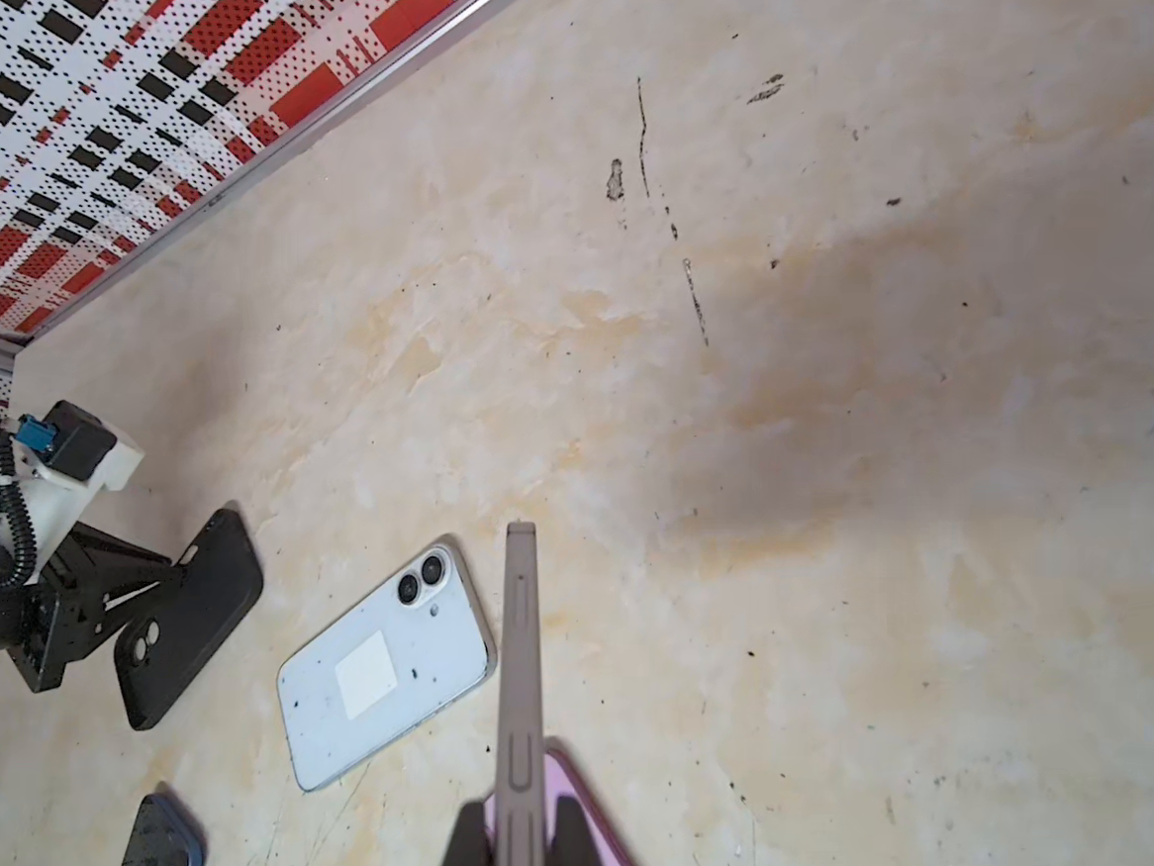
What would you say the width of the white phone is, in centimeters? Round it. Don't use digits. Seven centimetres
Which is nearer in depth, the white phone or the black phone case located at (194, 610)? The white phone
